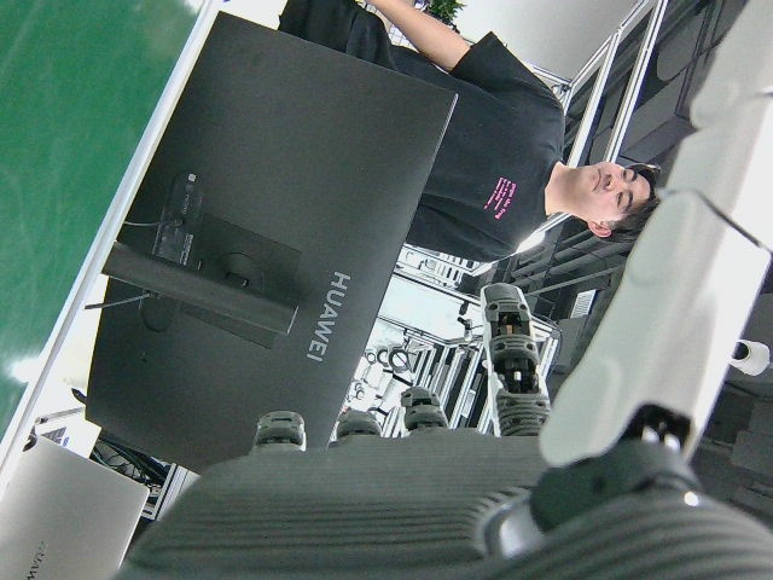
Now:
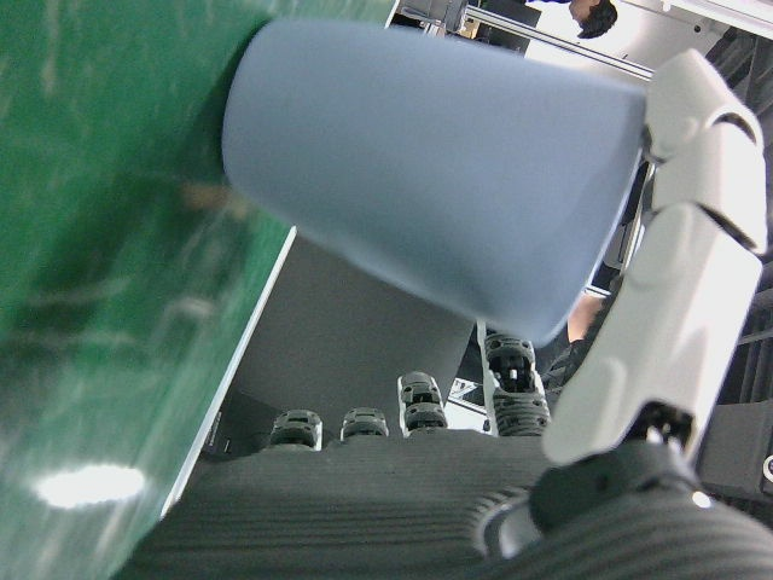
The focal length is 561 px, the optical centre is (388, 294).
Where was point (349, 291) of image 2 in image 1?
[316, 109]
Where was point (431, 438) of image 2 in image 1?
on the gripper
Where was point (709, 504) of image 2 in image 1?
on the gripper
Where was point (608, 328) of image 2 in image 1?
on the gripper
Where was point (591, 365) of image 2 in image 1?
on the gripper
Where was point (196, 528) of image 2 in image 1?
on the gripper
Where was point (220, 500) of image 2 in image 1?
on the gripper
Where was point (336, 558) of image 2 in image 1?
on the gripper
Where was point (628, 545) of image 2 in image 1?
on the gripper
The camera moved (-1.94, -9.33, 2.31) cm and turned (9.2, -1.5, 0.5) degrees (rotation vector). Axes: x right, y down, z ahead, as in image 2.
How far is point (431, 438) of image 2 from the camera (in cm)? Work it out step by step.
Match in image 1: it moves with the camera, so can't triangulate
Estimated depth ≈ 11.0 cm
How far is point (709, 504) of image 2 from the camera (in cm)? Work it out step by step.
Match in image 1: it moves with the camera, so can't triangulate
Estimated depth ≈ 6.9 cm
